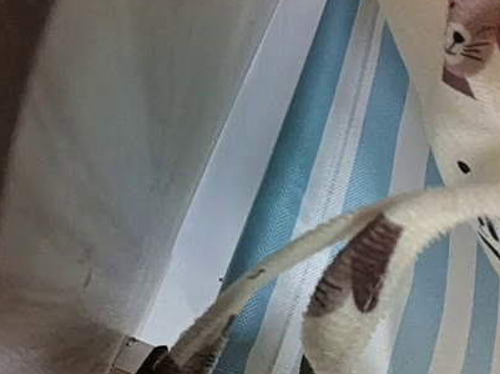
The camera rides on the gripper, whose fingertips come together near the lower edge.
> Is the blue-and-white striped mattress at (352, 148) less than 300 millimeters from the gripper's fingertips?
yes
